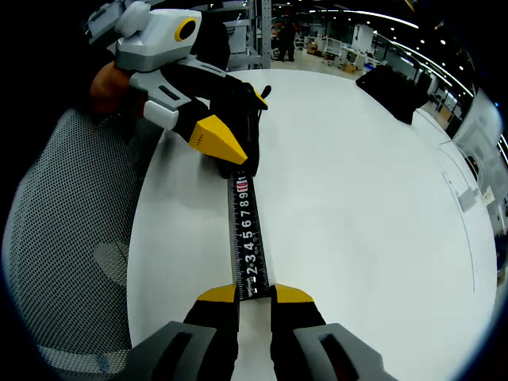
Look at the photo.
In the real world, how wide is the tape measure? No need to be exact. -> 2 cm
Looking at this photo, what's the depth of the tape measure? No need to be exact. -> 11 cm
